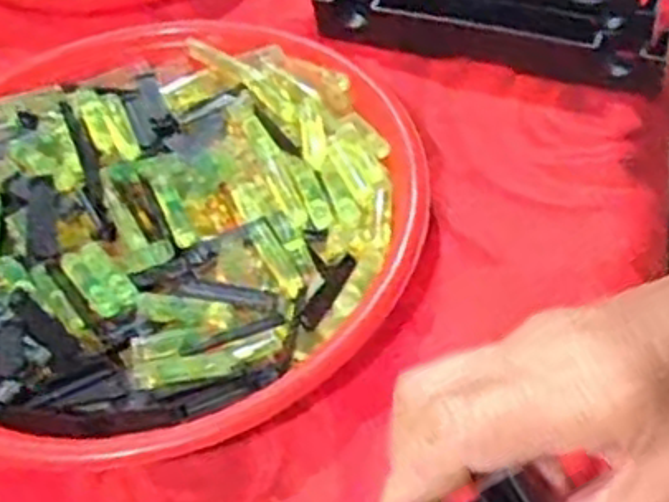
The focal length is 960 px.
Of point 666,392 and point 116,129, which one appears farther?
point 116,129

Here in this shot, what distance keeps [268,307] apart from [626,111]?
213 mm

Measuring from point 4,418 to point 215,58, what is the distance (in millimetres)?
216

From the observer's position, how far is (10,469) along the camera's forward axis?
394 mm

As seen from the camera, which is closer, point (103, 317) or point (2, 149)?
point (103, 317)

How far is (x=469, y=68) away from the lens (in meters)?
0.521

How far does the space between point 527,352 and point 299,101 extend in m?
0.247

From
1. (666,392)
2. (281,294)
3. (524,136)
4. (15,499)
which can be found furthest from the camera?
(524,136)

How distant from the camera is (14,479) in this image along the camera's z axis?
0.392m

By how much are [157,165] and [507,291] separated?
176 mm

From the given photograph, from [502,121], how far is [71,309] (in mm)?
225

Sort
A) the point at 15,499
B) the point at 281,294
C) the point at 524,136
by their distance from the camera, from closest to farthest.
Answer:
the point at 15,499, the point at 281,294, the point at 524,136

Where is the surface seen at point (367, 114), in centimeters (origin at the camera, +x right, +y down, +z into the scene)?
(1.7, -6.8, 48.3)

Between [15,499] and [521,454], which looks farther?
[15,499]

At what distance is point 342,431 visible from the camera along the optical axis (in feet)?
1.325

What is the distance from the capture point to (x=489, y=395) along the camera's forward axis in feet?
0.905

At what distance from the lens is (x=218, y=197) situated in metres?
0.476

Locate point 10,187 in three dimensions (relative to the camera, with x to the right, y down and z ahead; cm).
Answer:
(-15.2, -3.0, 48.5)

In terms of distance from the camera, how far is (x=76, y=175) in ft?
1.593

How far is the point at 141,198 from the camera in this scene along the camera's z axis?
0.472 metres

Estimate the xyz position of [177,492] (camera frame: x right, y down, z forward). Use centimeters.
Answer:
(-6.1, 9.6, 39.2)

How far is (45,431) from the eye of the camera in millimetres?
397

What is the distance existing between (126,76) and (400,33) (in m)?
0.147
